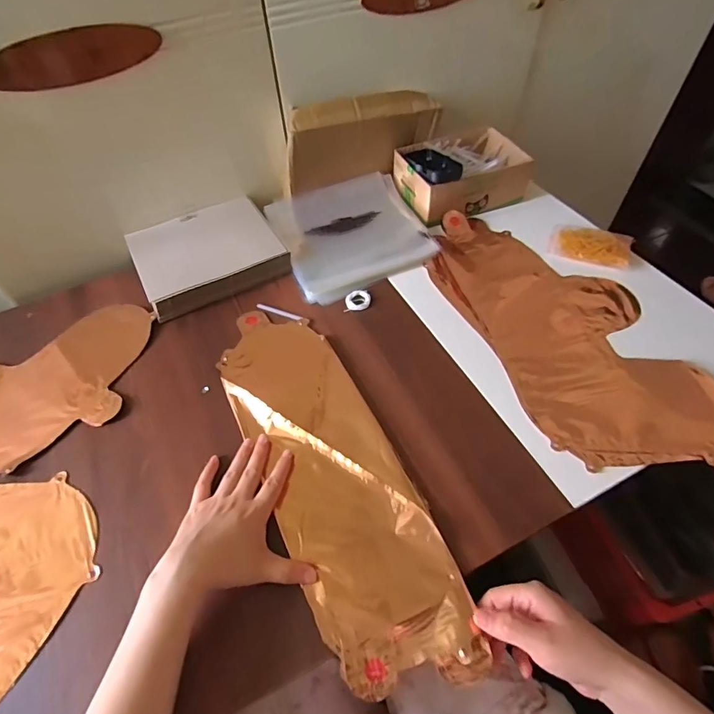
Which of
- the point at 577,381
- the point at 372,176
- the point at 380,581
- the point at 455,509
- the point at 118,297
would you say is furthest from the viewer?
the point at 372,176

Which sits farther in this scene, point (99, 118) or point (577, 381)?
point (99, 118)

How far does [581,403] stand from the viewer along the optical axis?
1.556 ft

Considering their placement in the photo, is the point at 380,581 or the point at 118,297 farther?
the point at 118,297

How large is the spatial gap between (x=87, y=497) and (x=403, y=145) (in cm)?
65.0

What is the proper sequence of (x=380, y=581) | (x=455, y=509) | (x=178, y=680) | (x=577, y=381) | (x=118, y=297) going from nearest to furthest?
(x=178, y=680) < (x=380, y=581) < (x=455, y=509) < (x=577, y=381) < (x=118, y=297)

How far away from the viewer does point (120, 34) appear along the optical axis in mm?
495

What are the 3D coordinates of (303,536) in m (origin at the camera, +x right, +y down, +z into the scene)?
(-0.050, 0.168, 0.398)

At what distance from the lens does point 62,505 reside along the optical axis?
425mm

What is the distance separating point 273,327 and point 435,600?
1.188 feet

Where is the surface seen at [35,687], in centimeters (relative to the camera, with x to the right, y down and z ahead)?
(-25.1, 25.9, 33.4)

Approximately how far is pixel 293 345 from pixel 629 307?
1.455 ft

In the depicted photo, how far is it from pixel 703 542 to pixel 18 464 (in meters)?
0.909

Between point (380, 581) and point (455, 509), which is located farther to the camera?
point (455, 509)

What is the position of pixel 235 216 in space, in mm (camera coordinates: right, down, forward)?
(-186, -216, 653)

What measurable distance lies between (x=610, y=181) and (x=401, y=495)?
1.126 meters

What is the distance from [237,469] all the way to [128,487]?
0.115 meters

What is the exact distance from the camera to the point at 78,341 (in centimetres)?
56.1

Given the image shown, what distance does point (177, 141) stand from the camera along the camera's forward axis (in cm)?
82.0

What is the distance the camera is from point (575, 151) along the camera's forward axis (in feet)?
3.723

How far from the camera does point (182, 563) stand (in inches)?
13.08

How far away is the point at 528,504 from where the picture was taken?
0.409 meters

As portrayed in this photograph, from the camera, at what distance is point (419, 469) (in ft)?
1.434
